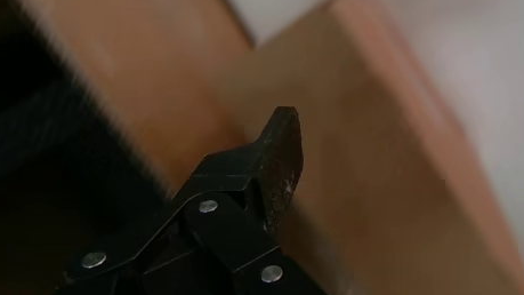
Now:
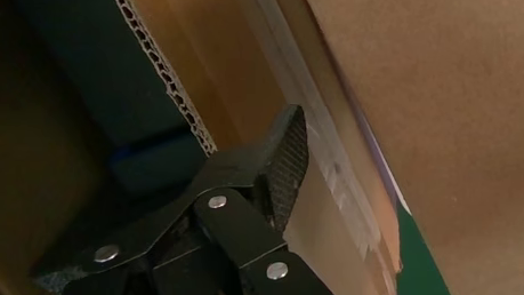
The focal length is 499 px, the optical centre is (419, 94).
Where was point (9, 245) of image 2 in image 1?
out of view
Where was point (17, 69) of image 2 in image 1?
[62, 242]
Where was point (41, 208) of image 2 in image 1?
out of view
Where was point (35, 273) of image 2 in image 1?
out of view
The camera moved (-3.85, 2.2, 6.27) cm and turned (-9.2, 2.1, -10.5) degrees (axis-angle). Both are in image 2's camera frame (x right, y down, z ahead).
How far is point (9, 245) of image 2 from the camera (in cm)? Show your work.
In image 1: out of view, so can't triangulate
Depth ≈ 38.6 cm
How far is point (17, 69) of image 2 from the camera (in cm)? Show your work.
In image 1: (62, 242)
Lens distortion: too large to triangulate
Depth ≈ 43.2 cm
